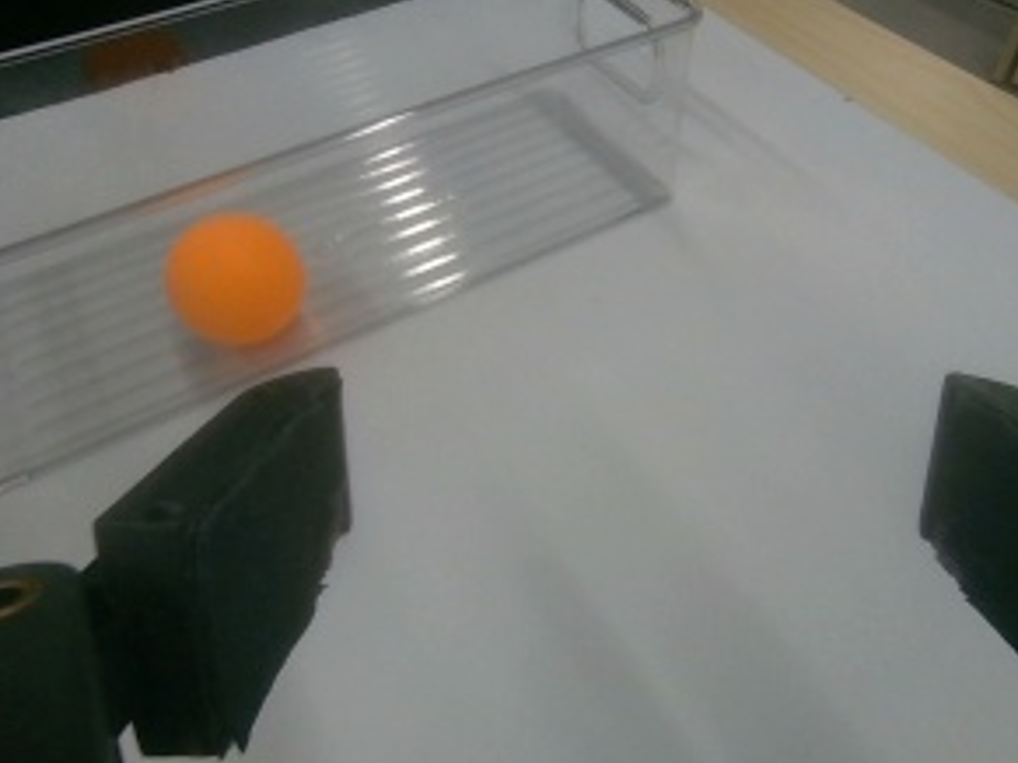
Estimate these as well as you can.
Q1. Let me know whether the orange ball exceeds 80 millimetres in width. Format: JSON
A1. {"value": false}

